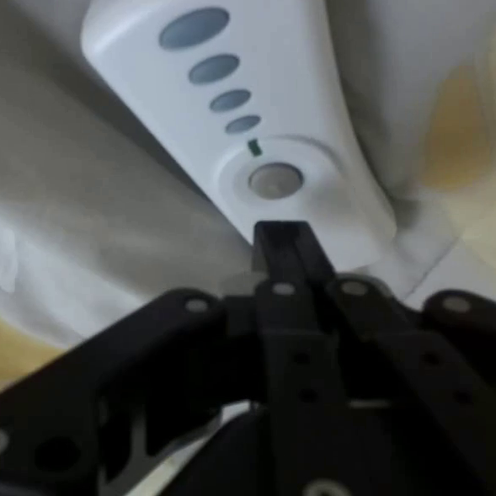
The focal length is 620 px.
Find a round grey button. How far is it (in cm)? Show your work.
Position in the image: (276, 179)
Endpoints: (249, 181), (302, 181)
Span in pixels = 302 - 249 = 53 px
Physical span ≈ 1.5 cm
Distance from the camera = focal length × physical span / span in pixels = 620 × 1.5 / 53 = 17.5 cm
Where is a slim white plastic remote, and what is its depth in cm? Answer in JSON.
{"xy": [205, 36], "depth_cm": 14.4}
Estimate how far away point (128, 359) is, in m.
0.10
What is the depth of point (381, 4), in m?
0.16
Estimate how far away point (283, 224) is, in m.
0.16
